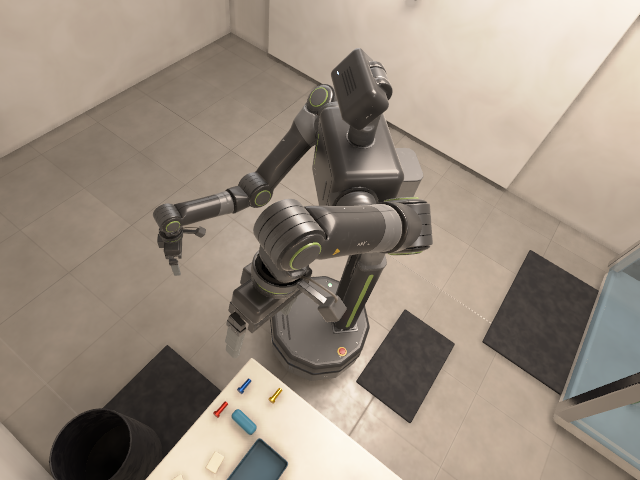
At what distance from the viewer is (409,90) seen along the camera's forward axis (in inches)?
122.34

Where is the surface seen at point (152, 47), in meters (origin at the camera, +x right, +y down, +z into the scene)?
(-1.326, -1.524, 3.301)

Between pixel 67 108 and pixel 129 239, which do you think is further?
pixel 67 108

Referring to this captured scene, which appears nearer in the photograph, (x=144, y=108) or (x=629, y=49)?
(x=629, y=49)

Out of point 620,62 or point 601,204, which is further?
point 601,204

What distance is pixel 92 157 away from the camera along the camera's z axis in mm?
2902

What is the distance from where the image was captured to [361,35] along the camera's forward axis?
10.011 ft

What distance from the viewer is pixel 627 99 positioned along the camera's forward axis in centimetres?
236.7

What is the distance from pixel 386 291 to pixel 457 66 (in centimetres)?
156.5

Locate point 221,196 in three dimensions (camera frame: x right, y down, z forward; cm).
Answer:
(-30.0, -13.2, 127.0)

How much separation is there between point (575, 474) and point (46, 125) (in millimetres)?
3904

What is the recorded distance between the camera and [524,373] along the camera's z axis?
2424mm

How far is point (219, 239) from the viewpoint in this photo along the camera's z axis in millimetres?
2665

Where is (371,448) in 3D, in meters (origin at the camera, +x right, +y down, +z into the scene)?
(0.260, 1.052, 2.104)

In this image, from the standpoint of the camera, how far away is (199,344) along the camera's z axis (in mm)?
2283

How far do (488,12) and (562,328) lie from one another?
77.21 inches

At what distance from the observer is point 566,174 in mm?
2864

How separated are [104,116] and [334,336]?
2424 millimetres

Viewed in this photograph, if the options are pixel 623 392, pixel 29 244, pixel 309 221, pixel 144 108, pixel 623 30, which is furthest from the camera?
pixel 144 108

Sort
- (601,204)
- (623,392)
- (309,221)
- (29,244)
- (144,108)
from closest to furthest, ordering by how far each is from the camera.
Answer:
(309,221), (623,392), (29,244), (601,204), (144,108)

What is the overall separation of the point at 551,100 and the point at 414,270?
1335 millimetres

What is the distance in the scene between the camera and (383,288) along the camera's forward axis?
261.7 cm

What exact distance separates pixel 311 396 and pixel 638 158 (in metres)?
2.400
